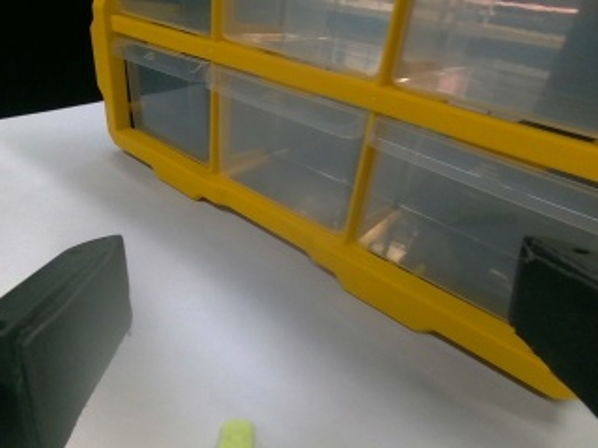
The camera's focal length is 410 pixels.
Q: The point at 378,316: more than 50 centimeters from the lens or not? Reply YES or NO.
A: NO.
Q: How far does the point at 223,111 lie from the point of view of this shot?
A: 28 centimeters.
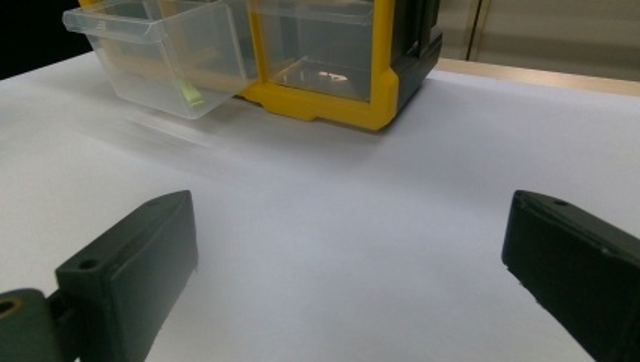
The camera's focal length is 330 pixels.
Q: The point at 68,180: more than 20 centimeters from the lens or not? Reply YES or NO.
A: YES.
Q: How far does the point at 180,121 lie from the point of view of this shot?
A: 32 centimeters.
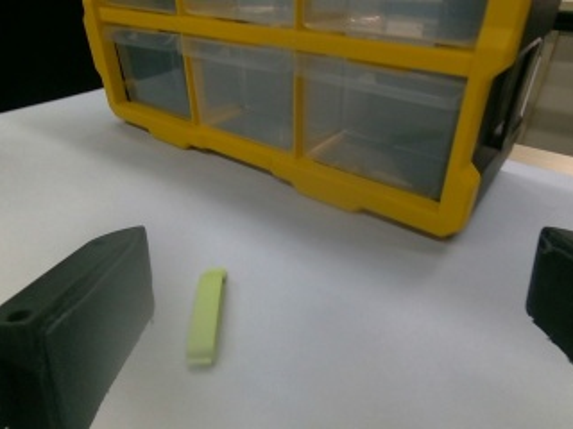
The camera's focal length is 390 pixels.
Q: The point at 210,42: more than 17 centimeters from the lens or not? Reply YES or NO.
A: YES.
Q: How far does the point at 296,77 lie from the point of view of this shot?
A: 28 centimeters.
